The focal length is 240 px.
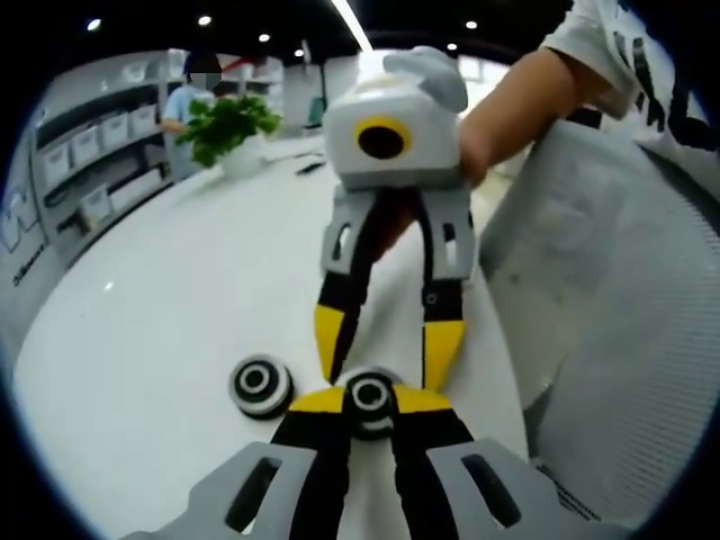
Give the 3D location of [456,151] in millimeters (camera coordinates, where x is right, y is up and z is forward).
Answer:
(49, 68, 111)

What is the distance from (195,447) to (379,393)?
13.3 cm

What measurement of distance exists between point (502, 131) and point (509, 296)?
1.330 m

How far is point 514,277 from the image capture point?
52.22 inches

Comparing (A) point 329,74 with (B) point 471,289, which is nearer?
(B) point 471,289

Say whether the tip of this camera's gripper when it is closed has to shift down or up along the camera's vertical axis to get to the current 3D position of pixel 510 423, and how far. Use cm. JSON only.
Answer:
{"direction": "down", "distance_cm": 3.6}

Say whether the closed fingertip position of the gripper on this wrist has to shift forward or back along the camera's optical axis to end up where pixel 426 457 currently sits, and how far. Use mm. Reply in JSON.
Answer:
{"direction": "back", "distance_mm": 64}

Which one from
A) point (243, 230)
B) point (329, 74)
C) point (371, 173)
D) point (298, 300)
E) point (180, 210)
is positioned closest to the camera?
point (371, 173)

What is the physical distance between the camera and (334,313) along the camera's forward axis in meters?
0.139

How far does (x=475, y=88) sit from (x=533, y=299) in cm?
436.7

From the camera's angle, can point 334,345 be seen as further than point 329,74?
No

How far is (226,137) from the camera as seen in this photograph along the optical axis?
21.28 inches

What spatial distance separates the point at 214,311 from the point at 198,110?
2.415 ft

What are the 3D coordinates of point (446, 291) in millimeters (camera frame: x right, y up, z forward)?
(43, -9, 124)

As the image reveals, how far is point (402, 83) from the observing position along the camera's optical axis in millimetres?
91

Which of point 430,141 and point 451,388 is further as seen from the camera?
point 451,388

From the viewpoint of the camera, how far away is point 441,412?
7.5 centimetres

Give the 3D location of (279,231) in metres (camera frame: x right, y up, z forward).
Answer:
(-0.121, 0.063, 0.318)

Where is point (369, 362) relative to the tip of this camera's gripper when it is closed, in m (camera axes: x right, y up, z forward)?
(-0.001, -0.002, 0.042)

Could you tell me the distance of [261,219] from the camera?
1.163 feet

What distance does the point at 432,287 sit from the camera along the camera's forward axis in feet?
0.415

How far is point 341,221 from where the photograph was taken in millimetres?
155

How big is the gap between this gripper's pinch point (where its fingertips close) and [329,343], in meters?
0.038

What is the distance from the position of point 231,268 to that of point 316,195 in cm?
23.5

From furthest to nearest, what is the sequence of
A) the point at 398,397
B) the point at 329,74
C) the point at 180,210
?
the point at 329,74 → the point at 180,210 → the point at 398,397

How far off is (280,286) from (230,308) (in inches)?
2.19

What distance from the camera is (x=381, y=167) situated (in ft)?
0.403
